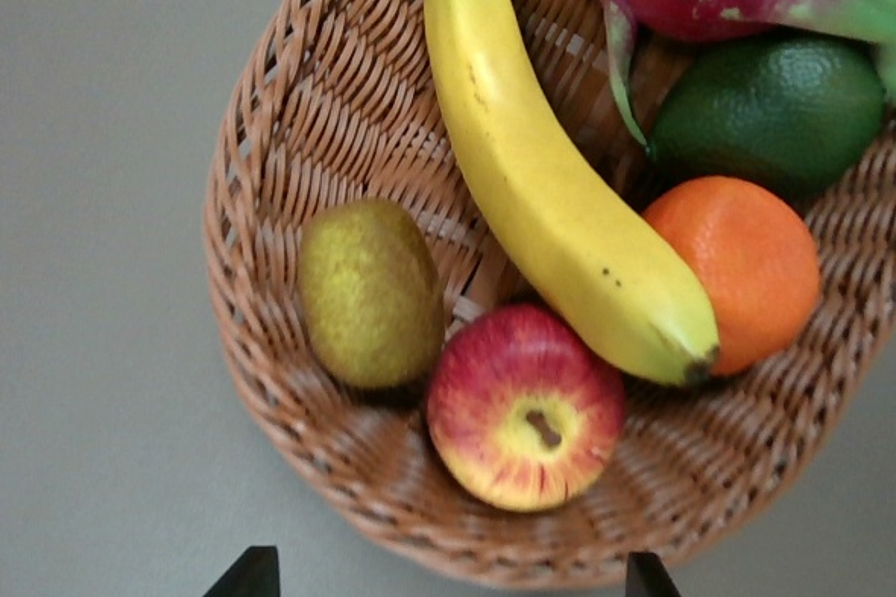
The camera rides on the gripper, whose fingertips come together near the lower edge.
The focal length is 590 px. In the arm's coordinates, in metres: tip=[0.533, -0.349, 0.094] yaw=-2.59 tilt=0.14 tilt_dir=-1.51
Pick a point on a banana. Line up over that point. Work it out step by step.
Banana: pixel (596, 262)
Spot straight below the gripper: (453, 549)
Offset right in the image ~ 0.045 m
Offset up in the image ~ 0.092 m
Image right, in the arm's axes = (cos(yaw), sin(yaw)) = (cos(-2.59), sin(-2.59)) = (-0.852, -0.524)
Image up, in the arm's axes = (-sin(yaw), cos(yaw)) = (0.524, -0.852)
Move = offset right * image right + offset up * image up = 0.045 * (-0.852, -0.524) + 0.092 * (0.524, -0.852) = (0.010, -0.102) m
Target = tip + move = (0.533, -0.349) + (0.010, -0.102) = (0.543, -0.451) m
Distance to move = sqrt(0.010**2 + (-0.102)**2) = 0.102 m
Lined up already (within 0.02 m)? 0.102 >= 0.02, so no
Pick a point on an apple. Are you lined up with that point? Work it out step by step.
Apple: pixel (524, 406)
Spot straight below the gripper: (453, 549)
Offset right in the image ~ 0.024 m
Offset up in the image ~ 0.049 m
Image right, in the arm's axes = (cos(yaw), sin(yaw)) = (cos(-2.59), sin(-2.59)) = (-0.852, -0.524)
Image up, in the arm's axes = (-sin(yaw), cos(yaw)) = (0.524, -0.852)
Move = offset right * image right + offset up * image up = 0.024 * (-0.852, -0.524) + 0.049 * (0.524, -0.852) = (0.005, -0.054) m
Target = tip + move = (0.533, -0.349) + (0.005, -0.054) = (0.538, -0.403) m
Distance to move = sqrt(0.005**2 + (-0.054)**2) = 0.054 m
Lined up (within 0.02 m)? 0.054 >= 0.02, so no
